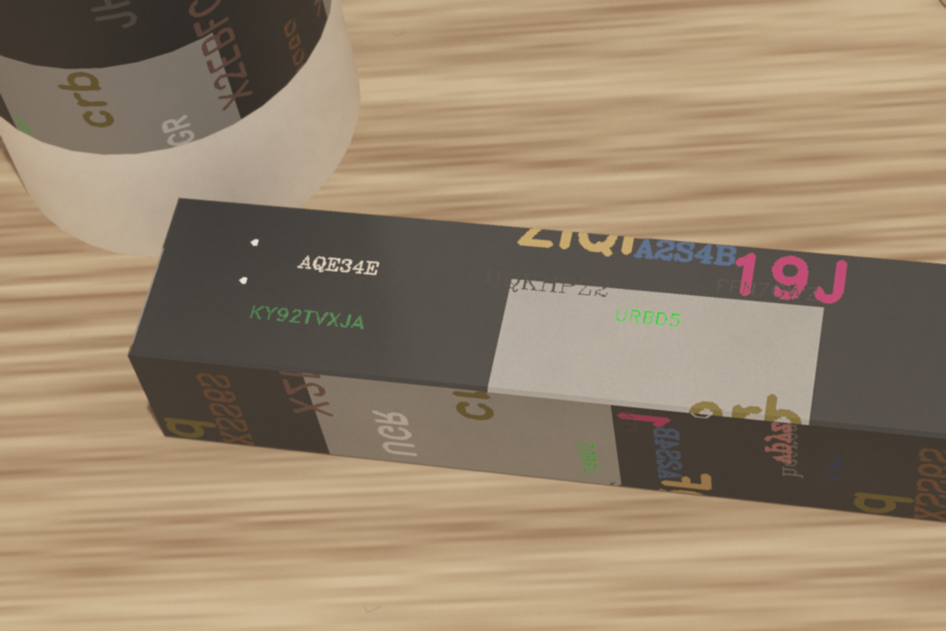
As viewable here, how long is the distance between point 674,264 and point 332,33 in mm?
106

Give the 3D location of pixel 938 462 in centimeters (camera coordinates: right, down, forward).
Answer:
(9.4, 3.0, 44.8)

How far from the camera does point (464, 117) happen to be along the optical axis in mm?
545

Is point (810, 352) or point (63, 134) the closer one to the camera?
point (810, 352)

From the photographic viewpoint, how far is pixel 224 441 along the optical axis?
50.0 cm

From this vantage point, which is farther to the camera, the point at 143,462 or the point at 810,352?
the point at 143,462

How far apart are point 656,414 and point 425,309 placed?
0.181 ft

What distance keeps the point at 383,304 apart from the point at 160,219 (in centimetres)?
7.4

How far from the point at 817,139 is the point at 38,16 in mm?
185

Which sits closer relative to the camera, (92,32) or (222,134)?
(92,32)

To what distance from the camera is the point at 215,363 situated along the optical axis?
47.1 centimetres

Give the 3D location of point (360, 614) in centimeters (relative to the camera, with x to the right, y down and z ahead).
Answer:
(-2.4, 6.3, 47.3)

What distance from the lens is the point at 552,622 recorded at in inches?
18.36

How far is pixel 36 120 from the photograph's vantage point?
1.630ft

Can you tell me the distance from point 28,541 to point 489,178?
13.8 cm

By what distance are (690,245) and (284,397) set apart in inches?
3.64

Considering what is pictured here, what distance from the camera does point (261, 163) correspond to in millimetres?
516

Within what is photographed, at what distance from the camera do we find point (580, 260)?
474mm

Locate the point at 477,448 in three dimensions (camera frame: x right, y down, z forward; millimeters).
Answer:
(1, 29, 480)

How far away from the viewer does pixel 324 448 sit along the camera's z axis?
493mm

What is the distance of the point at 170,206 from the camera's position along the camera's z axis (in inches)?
20.31
